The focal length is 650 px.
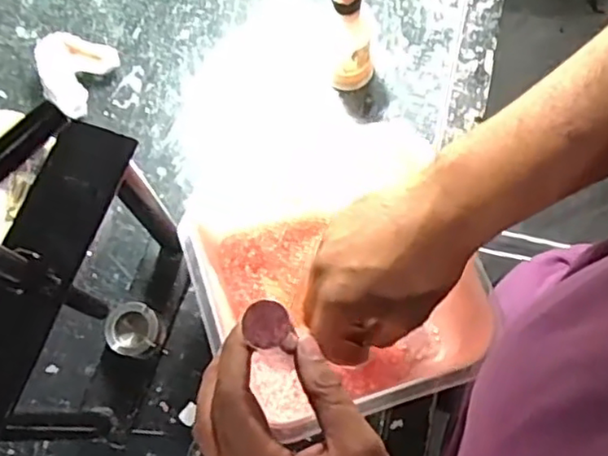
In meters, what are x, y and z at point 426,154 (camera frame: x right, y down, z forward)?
(0.099, -0.059, 0.520)

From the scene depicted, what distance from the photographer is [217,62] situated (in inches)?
21.86

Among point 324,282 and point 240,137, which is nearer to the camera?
point 324,282

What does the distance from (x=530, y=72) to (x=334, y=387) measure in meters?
1.405

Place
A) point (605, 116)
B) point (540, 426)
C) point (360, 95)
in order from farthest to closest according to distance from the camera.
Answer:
point (360, 95) → point (605, 116) → point (540, 426)

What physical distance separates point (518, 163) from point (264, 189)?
0.779ft

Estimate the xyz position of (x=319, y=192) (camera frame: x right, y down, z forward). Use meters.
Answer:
(0.012, -0.029, 0.521)

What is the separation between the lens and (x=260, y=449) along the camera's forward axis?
314 mm

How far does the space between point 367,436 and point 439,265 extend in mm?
101

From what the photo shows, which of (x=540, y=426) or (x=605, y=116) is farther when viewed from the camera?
(x=605, y=116)

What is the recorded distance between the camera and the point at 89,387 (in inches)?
18.43

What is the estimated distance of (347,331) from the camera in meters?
0.378

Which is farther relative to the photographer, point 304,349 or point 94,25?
point 94,25

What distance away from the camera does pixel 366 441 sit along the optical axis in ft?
1.062

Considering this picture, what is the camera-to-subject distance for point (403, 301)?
36.9 centimetres

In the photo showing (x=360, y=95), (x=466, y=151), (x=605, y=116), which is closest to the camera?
(x=605, y=116)

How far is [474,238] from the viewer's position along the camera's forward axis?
1.176ft

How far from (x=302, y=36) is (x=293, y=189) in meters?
0.140

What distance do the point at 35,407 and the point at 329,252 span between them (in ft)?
0.835

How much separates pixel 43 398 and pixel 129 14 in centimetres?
33.0

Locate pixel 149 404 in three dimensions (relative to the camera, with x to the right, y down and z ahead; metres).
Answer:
(-0.112, 0.127, 0.467)

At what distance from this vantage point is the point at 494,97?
62.43 inches

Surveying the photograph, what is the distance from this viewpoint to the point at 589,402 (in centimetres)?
21.7
